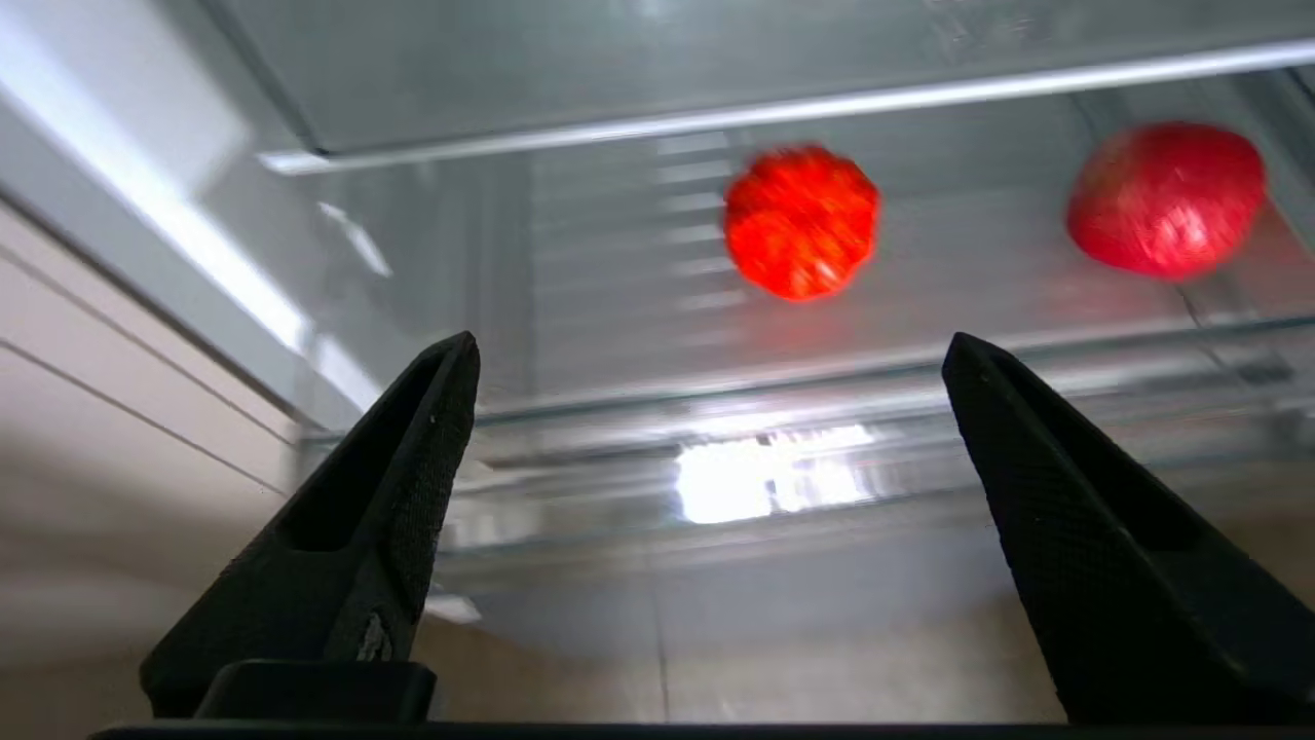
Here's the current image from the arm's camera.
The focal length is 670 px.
Prompt: For a 6.5 centimetres opening, is the bumpy fruit seen at (x=800, y=220) narrow enough?
(A) No
(B) Yes
Response: A

